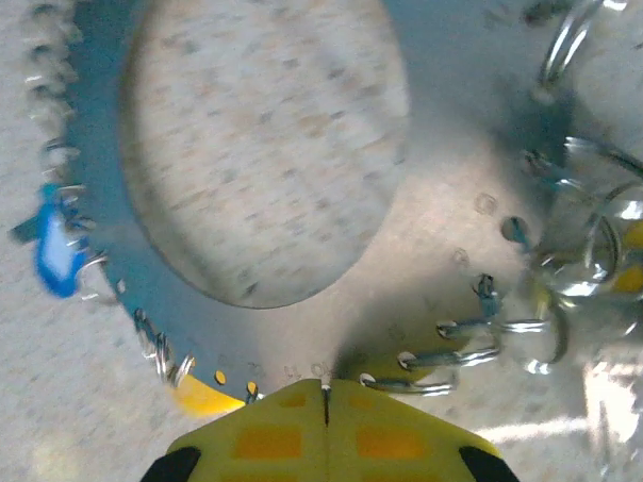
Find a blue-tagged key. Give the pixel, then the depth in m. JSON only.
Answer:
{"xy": [56, 243], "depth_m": 0.160}

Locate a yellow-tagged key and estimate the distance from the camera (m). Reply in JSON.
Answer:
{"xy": [207, 395], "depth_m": 0.141}

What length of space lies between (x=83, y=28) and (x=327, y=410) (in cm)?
12.9

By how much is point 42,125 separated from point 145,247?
0.062 m

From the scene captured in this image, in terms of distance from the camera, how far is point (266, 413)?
74mm

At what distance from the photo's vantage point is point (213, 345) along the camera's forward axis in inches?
5.32

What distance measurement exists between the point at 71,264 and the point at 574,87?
0.171m

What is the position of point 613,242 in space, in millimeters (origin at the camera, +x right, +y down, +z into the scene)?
(57, 0, 80)

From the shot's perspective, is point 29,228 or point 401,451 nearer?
point 401,451

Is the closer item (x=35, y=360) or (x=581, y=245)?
(x=581, y=245)

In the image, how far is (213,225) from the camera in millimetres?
125

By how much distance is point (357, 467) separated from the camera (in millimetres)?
57

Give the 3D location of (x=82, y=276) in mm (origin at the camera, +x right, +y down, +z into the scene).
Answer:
(-94, 14, 162)

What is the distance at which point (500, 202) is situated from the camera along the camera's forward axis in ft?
0.289

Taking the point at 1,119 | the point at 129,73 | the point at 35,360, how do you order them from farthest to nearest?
the point at 35,360 > the point at 1,119 > the point at 129,73

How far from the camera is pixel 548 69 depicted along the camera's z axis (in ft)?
0.257

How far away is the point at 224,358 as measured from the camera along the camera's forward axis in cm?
13.4

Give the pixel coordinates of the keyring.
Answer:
(438, 199)

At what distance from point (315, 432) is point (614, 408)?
0.068 meters

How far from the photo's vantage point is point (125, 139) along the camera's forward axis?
0.132m
